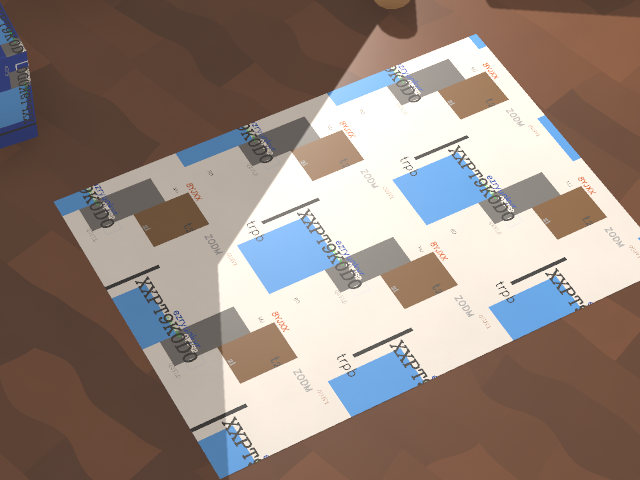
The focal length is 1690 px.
How far away does the spot at (x=386, y=299) sit from the point where this was shot (inches)?
Answer: Roughly 37.8 inches
Estimate the true distance between the spot at (x=352, y=217) and the spot at (x=449, y=226). I need it in inches.
Answer: Roughly 2.3 inches
So how far away from us is the spot at (x=449, y=226) in this picture (inches)?
Answer: Roughly 39.2 inches
